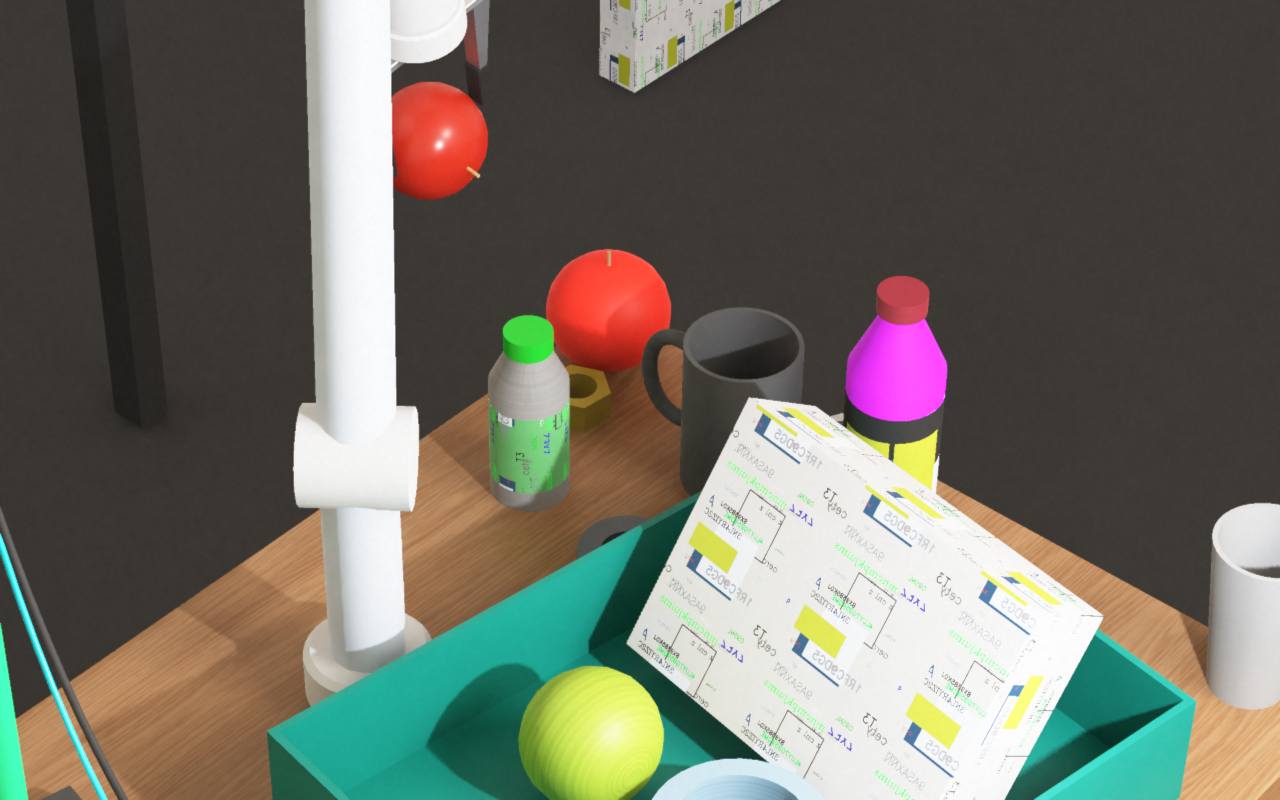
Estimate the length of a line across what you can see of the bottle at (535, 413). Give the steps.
Physical span ~ 4.8 cm
Edges: (488, 413), (569, 413)
Span in pixels = 569 - 488 = 81 px
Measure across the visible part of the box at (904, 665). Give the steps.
Physical span ~ 23.4 cm
Edges: (692, 511), (1027, 755)
Span in pixels = sqrt((1027 - 692)**2 + (755 - 511)**2) = 414 px
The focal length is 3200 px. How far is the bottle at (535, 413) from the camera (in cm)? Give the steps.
Depth = focal length * physical span / span in pixels = 3200 * 4.8 / 81 = 189.6 cm
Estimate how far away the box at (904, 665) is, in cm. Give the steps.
Depth = focal length * physical span / span in pixels = 3200 * 23.4 / 414 = 180.9 cm
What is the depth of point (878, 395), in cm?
184.7
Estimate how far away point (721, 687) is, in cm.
176.5
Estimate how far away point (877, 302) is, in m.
1.833
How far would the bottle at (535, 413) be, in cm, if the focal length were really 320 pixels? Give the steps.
Depth = focal length * physical span / span in pixels = 320 * 4.8 / 81 = 19.0 cm
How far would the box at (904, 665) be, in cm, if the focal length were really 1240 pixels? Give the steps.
Depth = focal length * physical span / span in pixels = 1240 * 23.4 / 414 = 70.1 cm
